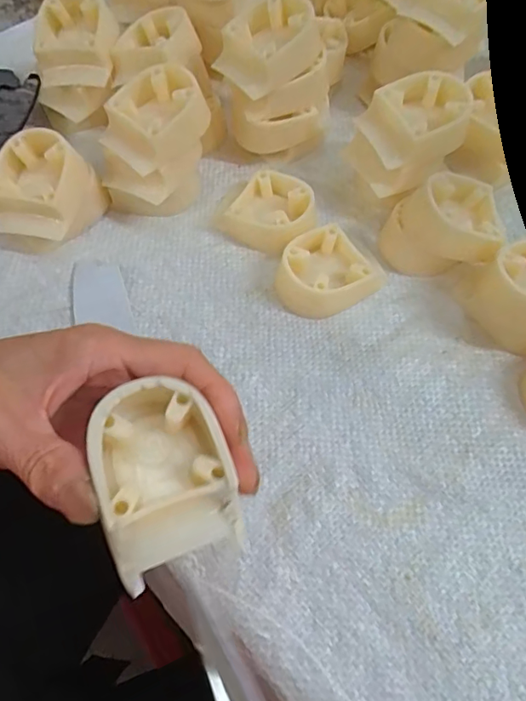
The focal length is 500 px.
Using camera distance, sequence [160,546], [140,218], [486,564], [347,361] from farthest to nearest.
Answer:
[140,218] → [347,361] → [486,564] → [160,546]

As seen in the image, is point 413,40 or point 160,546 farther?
point 413,40

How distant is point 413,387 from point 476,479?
2.19 inches

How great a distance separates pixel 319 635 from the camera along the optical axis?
22.2 centimetres

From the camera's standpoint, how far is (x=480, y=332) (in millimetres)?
292

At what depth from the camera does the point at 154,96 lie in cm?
30.4

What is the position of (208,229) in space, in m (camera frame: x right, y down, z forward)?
(-0.035, -0.077, 0.322)

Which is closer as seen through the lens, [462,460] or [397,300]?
[462,460]

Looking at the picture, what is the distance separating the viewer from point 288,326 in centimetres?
29.2

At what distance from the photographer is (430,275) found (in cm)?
30.8

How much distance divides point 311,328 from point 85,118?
0.711ft

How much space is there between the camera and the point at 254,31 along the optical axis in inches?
12.46

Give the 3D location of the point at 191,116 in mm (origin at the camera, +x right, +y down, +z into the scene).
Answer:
(-41, -135, 290)

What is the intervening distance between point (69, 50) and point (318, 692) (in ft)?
1.255

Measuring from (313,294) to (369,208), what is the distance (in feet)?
0.298

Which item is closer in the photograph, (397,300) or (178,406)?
(178,406)

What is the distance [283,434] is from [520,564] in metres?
0.127

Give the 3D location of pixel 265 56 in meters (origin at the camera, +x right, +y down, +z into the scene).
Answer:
(0.002, -0.171, 0.293)

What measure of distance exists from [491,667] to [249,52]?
1.128ft

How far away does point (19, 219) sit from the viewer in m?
0.290

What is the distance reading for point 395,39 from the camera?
1.114ft

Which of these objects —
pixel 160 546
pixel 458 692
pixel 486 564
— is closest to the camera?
pixel 160 546

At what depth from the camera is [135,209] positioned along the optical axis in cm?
32.9
